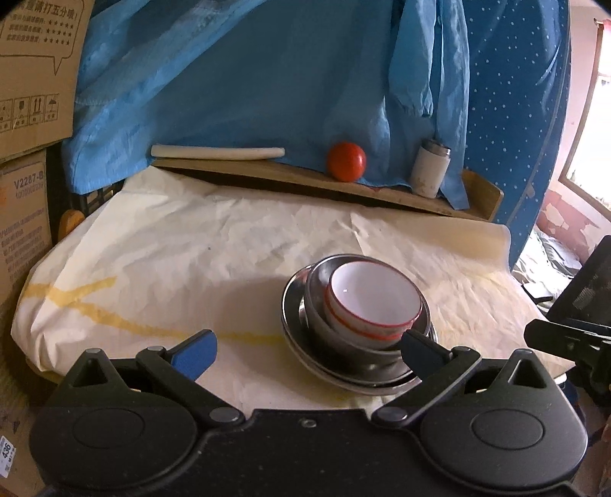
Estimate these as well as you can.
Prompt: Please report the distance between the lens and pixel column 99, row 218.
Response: Around 30.0 centimetres

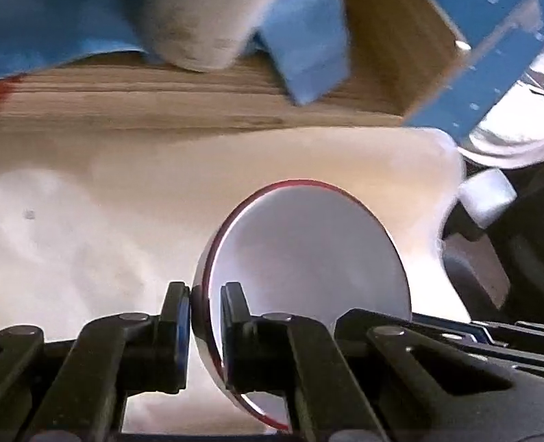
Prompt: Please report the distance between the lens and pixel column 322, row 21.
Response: Around 32.4 centimetres

